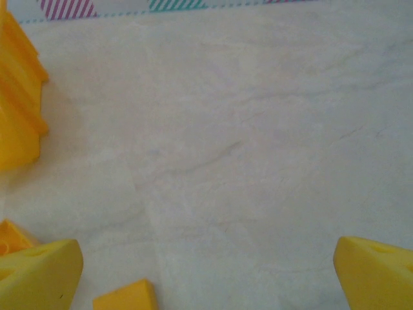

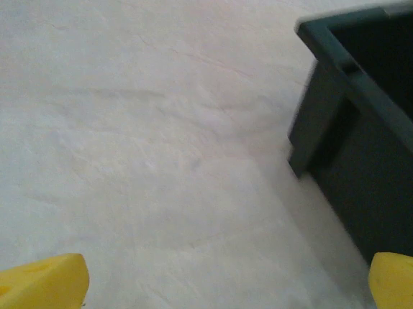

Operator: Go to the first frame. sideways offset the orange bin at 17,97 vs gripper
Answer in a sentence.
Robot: The left/right displacement of the orange bin at 17,97 relative to the tool tip is 14.8 centimetres left.
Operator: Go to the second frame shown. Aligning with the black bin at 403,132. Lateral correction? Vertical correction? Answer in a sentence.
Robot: To point right at the black bin at 403,132, I need to shift 5.7 centimetres right and 4.1 centimetres up.
